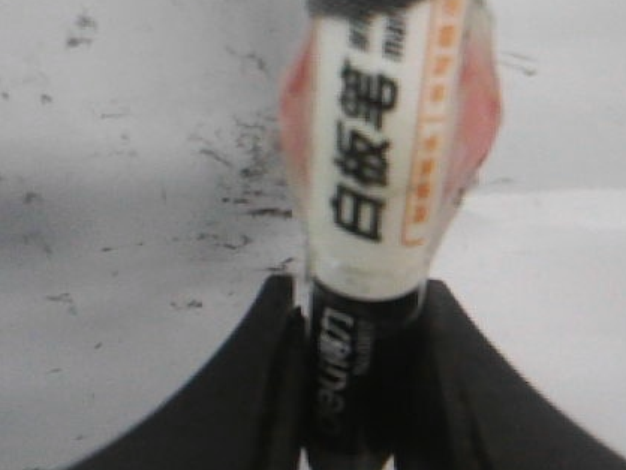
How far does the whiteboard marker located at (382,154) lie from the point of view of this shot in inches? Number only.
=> 3.4
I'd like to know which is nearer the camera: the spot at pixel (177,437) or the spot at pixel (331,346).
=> spot at pixel (177,437)
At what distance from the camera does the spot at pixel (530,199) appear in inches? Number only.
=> 5.9
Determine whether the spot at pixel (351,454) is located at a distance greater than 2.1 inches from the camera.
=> Yes.
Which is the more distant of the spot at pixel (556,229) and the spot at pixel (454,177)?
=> spot at pixel (556,229)
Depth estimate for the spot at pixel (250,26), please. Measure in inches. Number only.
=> 4.9
